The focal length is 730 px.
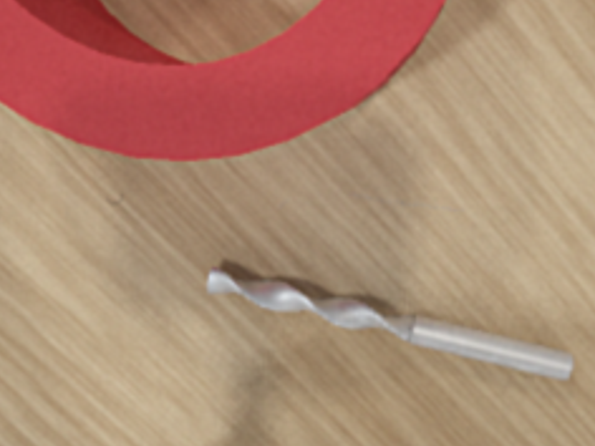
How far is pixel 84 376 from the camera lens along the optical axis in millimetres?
202

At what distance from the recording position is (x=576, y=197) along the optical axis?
0.174m

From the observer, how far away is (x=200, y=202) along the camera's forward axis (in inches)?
7.42

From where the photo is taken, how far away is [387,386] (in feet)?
0.624

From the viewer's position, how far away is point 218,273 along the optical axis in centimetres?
18.5

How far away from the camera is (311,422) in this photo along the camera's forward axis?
19.5 cm

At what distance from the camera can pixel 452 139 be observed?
0.176 meters

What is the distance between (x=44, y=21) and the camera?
0.138 metres
